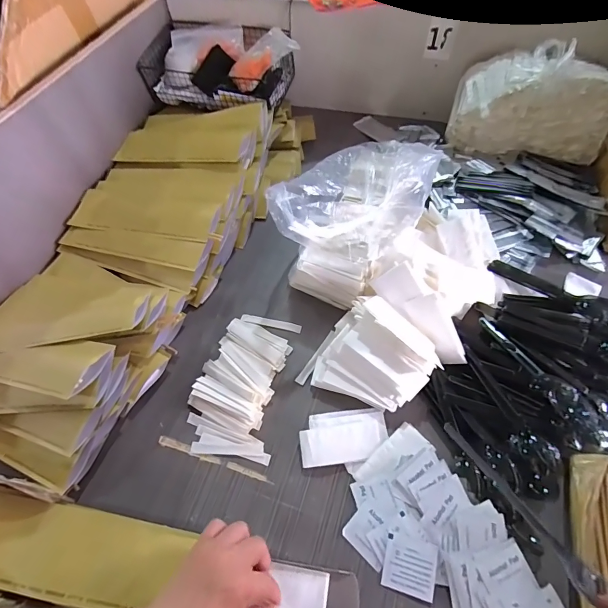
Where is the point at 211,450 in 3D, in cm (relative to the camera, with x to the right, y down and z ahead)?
(-11.4, 18.0, 44.9)

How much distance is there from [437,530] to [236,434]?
0.805ft

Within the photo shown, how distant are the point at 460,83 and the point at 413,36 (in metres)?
0.121

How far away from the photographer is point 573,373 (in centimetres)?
45.0

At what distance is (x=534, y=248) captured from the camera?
57.2 cm

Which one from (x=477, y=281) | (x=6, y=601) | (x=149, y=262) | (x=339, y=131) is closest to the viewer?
(x=6, y=601)

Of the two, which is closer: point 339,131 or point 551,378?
point 551,378

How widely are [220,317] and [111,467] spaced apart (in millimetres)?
236

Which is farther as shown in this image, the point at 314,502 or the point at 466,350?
the point at 466,350

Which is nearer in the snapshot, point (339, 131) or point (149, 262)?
point (149, 262)

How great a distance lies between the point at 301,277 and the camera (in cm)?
50.9

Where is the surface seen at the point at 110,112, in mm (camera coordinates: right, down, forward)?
(-344, -341, 649)

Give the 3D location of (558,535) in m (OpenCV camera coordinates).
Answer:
(0.272, 0.248, 0.390)

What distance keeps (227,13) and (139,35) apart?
17.0 centimetres

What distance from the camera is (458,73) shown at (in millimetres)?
688

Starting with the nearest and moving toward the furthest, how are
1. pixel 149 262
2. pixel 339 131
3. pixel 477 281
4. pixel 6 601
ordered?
1. pixel 6 601
2. pixel 477 281
3. pixel 149 262
4. pixel 339 131

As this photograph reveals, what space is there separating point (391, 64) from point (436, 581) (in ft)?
2.701

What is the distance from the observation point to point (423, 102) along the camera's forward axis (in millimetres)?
749

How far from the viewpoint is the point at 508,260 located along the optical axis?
0.568 metres

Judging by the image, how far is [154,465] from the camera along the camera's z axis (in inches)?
17.36

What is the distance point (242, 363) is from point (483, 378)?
1.015 feet

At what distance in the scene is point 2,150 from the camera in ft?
1.622

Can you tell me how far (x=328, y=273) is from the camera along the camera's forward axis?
49.0 cm
